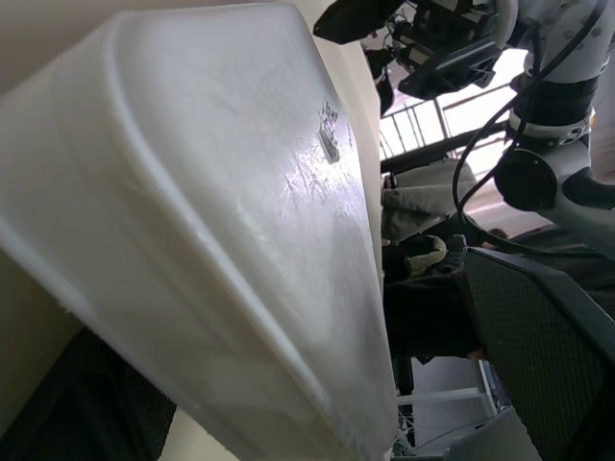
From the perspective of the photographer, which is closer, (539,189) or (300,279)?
(300,279)

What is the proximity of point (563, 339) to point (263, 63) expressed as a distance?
0.265ft

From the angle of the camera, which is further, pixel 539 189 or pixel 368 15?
pixel 539 189

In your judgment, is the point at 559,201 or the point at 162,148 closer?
the point at 162,148

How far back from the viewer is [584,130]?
0.30 metres

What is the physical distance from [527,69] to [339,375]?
12.08 inches

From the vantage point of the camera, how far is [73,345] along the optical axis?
6.2 centimetres

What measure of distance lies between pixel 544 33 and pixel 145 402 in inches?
12.23

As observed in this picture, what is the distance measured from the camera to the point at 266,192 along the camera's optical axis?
66 mm

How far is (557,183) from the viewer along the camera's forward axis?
32.3cm

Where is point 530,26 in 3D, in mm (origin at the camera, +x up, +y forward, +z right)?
(135, 247, 146)

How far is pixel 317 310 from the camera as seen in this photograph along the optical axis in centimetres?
6.6

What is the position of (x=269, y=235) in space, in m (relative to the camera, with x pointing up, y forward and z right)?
(-0.001, 0.062, -0.006)

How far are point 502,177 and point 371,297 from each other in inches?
11.70

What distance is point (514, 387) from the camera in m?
0.08

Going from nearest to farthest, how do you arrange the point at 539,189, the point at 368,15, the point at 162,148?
1. the point at 162,148
2. the point at 368,15
3. the point at 539,189

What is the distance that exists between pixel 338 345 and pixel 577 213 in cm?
35.0

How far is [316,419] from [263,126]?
0.06 metres

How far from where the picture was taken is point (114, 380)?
6.3cm

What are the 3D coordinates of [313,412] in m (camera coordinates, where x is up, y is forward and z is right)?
(-0.030, 0.064, 0.001)

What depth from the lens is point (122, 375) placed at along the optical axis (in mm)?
64

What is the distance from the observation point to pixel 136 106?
4.9 centimetres

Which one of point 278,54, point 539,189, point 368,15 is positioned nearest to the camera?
point 278,54
